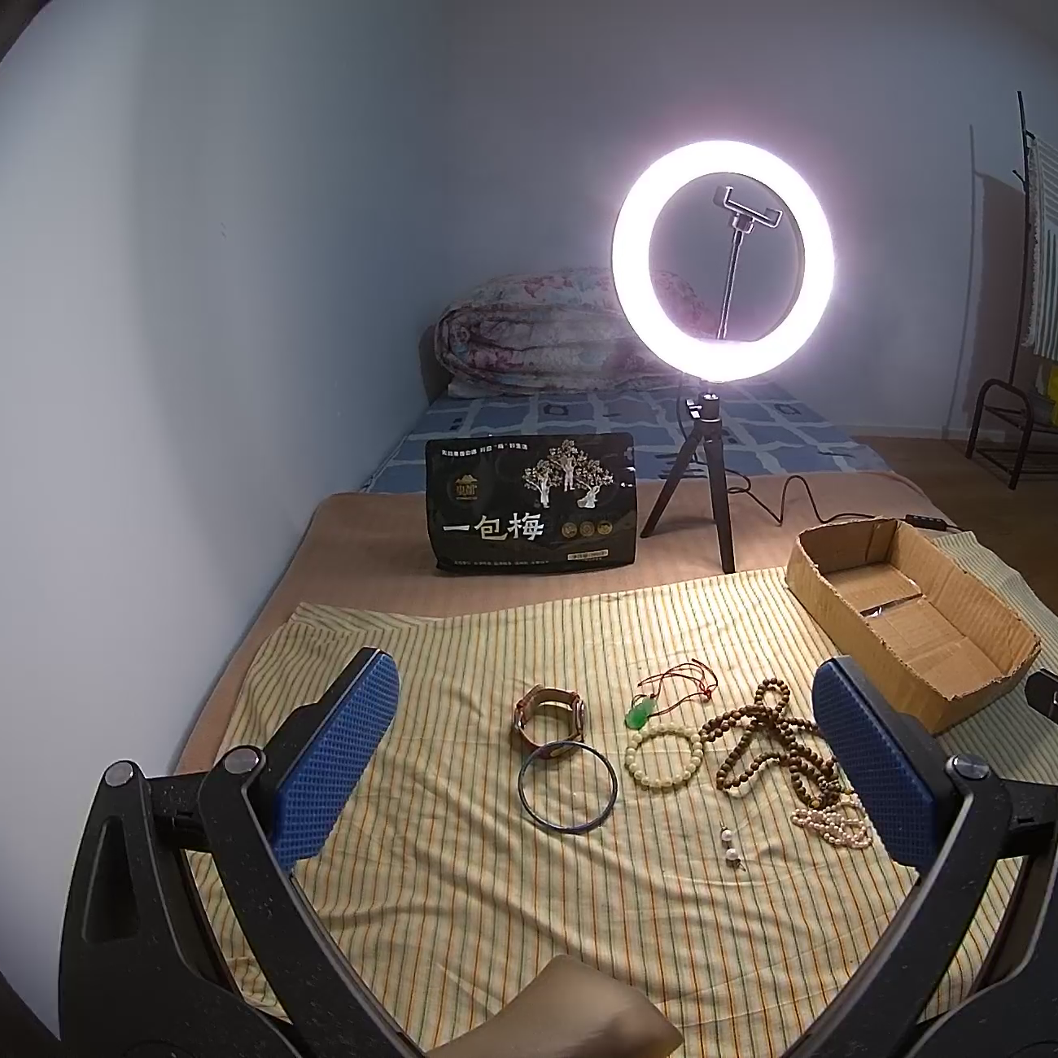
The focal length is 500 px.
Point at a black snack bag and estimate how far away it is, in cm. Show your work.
Pixel: (509, 504)
Edge pixels: (426, 507), (635, 500)
Size in the image = √((635 - 426)² + (507 - 500)²) = 209 px
Physical size ≈ 23.7 cm
Distance = focal length · physical size / size in the image = 500 · 23.7 / 209 = 56.7 cm
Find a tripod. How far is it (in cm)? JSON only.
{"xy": [704, 413], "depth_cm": 54.5}
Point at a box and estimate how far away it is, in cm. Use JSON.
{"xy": [939, 644], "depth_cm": 42.5}
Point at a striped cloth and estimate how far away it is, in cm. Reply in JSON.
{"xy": [442, 894], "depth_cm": 24.5}
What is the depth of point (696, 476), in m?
0.836
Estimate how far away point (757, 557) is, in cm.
60.3
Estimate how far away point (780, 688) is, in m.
0.396
